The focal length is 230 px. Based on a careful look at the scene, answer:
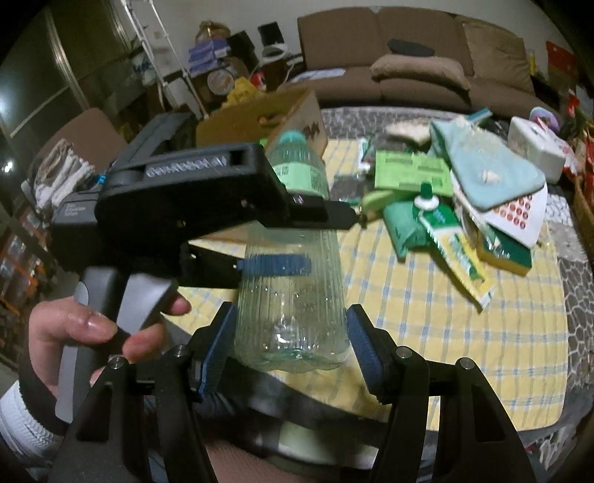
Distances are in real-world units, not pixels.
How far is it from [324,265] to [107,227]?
4.96 inches

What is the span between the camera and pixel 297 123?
1.084 ft

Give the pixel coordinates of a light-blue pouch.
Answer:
(483, 167)

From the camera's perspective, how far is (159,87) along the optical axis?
859 mm

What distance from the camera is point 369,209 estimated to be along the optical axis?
12.66 inches

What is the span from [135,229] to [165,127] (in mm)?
80

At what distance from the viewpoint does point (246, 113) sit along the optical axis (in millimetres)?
526

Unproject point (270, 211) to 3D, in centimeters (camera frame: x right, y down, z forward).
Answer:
(-1.1, -1.8, 11.2)

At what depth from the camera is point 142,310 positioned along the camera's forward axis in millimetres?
105

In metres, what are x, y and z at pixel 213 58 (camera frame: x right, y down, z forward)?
(-0.626, -1.498, 1.275)

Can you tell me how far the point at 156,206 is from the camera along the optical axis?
9.3cm

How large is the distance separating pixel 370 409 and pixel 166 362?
225 mm

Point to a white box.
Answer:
(535, 149)

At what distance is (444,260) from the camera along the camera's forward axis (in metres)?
0.277

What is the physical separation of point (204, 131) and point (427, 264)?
1.768 feet

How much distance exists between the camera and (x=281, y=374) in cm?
23.8

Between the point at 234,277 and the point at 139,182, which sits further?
the point at 234,277

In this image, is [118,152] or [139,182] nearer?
[139,182]

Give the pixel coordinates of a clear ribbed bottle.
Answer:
(293,279)

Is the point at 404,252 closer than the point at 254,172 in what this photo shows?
No
